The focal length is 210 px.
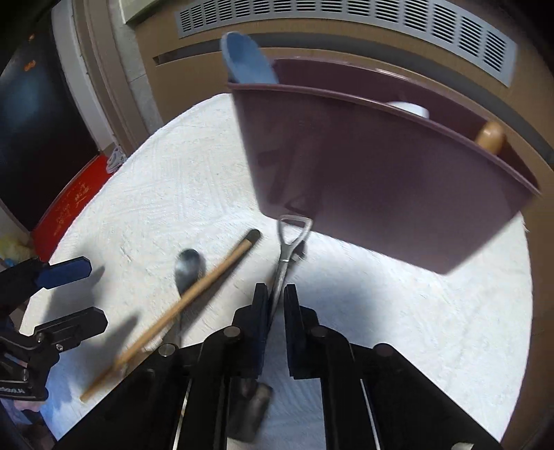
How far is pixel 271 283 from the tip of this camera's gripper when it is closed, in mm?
11

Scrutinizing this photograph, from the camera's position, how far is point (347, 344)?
2.76 inches

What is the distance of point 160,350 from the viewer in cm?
6.5

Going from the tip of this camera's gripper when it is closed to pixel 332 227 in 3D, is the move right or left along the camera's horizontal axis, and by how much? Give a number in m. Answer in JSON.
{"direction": "right", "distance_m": 0.038}

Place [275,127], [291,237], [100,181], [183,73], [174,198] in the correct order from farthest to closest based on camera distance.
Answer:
[100,181] → [183,73] → [174,198] → [291,237] → [275,127]

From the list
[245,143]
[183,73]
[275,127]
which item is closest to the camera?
[275,127]

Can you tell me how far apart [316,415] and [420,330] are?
0.285 feet

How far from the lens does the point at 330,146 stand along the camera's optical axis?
9.2 centimetres

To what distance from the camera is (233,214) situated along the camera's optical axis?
171 mm

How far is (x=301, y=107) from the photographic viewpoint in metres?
0.081

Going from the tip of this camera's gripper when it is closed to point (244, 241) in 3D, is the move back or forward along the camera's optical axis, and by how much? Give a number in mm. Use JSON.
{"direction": "forward", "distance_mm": 24}

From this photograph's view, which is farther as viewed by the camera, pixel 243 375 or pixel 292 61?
pixel 292 61

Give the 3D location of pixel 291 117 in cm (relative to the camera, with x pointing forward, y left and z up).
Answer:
(8.7, -0.7, 5.4)

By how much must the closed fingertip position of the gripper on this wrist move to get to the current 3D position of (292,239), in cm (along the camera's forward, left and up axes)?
(2.6, -1.1, 3.3)

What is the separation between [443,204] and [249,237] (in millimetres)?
129

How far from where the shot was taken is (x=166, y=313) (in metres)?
0.121

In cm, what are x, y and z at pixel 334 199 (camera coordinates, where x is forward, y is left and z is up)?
(12.0, -3.5, 2.1)

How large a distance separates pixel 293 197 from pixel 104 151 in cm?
206.0

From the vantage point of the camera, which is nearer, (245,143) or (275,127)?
(275,127)

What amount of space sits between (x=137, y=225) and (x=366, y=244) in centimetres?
19.9

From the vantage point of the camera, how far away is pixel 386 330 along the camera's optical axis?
113 mm

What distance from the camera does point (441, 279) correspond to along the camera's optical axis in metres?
0.126

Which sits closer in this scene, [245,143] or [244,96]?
[244,96]

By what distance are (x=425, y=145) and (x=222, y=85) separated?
43.1 cm

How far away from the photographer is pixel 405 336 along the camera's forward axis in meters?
0.109

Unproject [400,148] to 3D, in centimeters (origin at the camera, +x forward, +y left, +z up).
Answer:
(7.5, -5.3, 3.7)

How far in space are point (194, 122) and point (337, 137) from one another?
26.9cm
